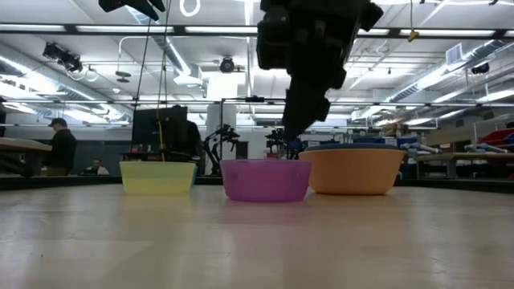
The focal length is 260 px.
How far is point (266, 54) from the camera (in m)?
0.33
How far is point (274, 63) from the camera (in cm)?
33.8
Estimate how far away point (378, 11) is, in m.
0.34
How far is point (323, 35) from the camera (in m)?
0.25
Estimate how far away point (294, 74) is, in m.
0.27
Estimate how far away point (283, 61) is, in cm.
33.4
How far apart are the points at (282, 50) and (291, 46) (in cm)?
1.4
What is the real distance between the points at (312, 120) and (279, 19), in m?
0.12
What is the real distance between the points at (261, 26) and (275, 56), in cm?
4.0
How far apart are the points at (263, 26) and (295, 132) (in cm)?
12.6
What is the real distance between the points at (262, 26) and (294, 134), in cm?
13.1
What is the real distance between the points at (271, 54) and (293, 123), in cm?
10.8
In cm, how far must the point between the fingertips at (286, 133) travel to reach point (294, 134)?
1.9
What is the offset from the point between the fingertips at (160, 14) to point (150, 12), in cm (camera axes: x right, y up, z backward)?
-2.0, 0.6, -0.2
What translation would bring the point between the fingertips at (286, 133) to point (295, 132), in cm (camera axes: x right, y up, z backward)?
1.3, 0.3, -1.7
